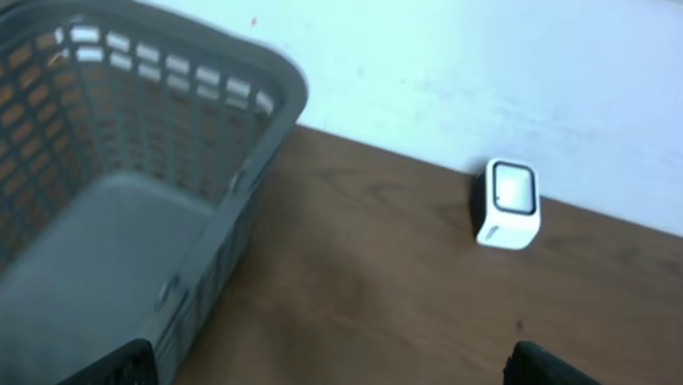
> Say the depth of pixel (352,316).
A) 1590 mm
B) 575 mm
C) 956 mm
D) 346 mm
B
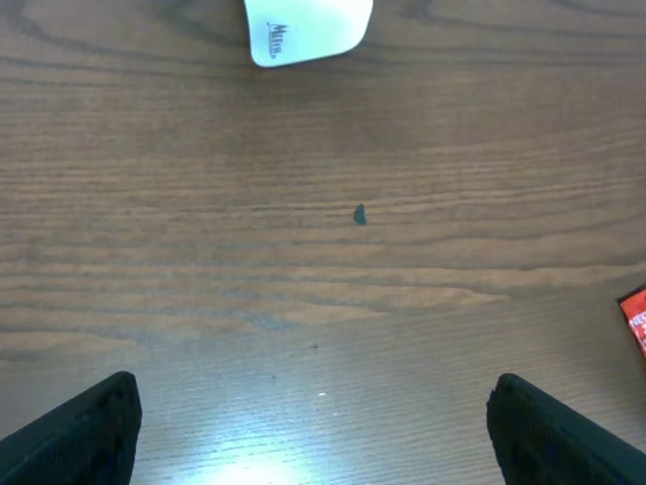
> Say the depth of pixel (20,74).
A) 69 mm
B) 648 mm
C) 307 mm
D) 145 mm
C
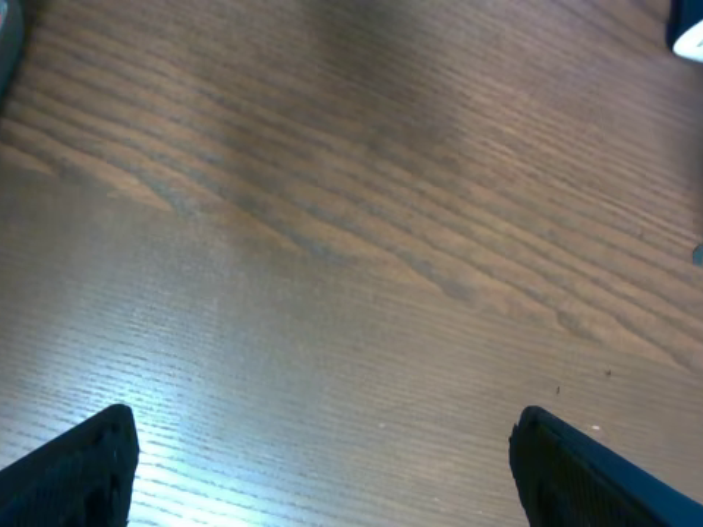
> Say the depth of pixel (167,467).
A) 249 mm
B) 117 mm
A
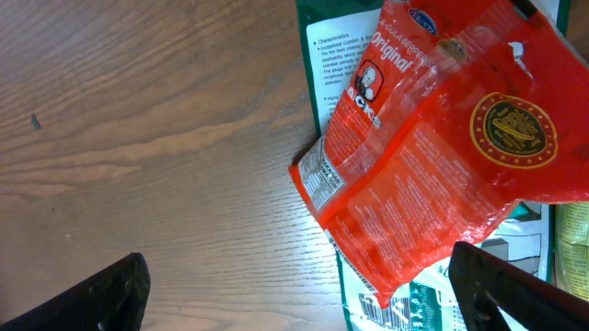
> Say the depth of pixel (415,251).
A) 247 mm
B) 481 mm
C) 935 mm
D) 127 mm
D
